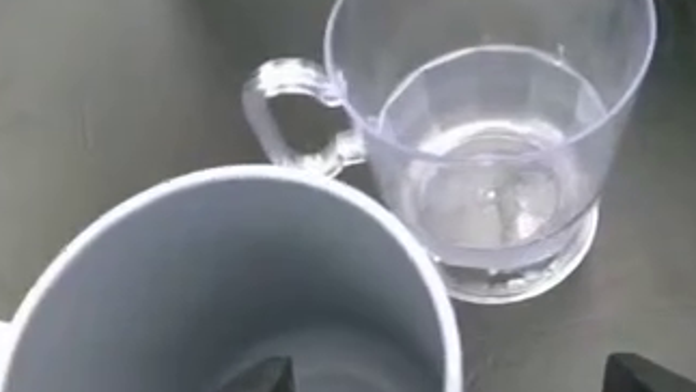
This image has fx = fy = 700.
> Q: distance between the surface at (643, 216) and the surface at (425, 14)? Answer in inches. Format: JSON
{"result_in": 3.7}
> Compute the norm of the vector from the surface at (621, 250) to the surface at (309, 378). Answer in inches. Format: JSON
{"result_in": 4.1}
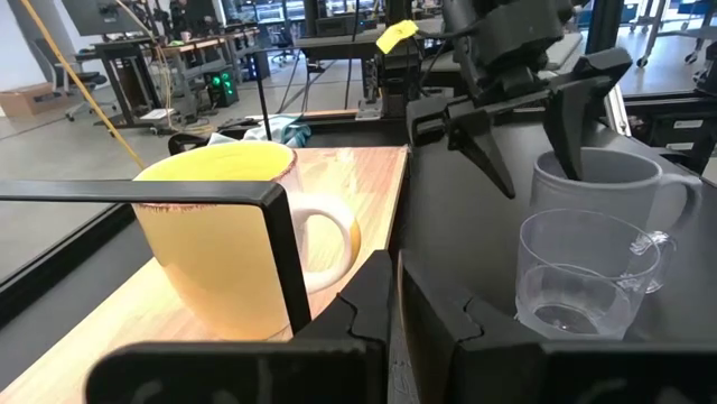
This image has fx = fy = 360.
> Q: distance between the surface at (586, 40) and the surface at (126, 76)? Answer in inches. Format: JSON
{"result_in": 172.7}
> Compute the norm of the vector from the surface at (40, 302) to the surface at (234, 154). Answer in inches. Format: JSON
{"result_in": 11.1}
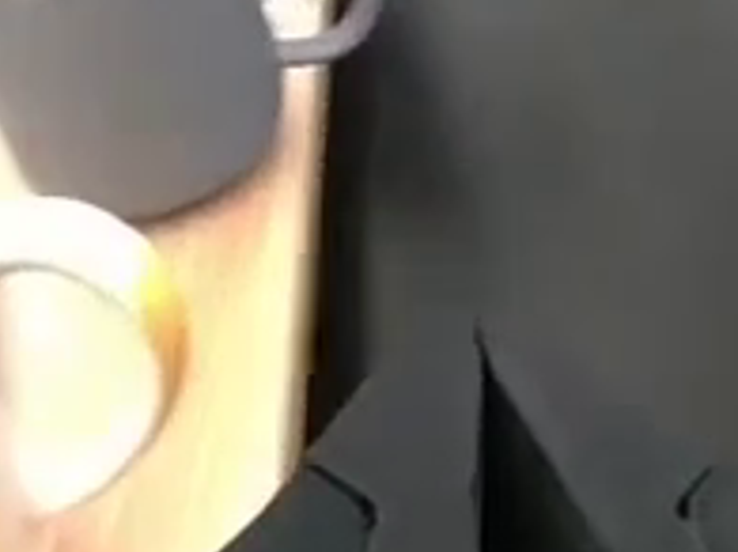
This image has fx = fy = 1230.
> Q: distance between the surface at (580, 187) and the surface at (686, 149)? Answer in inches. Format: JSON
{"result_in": 1.4}
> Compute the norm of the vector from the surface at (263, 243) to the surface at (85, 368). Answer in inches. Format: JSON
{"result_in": 3.8}
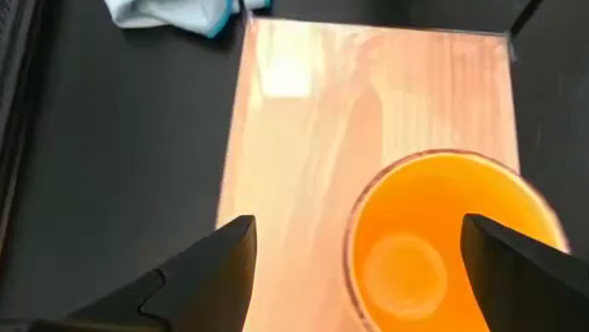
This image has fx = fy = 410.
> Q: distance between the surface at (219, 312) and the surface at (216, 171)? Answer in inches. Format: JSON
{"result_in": 9.8}
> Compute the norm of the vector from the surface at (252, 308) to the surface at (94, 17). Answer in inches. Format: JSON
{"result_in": 11.6}
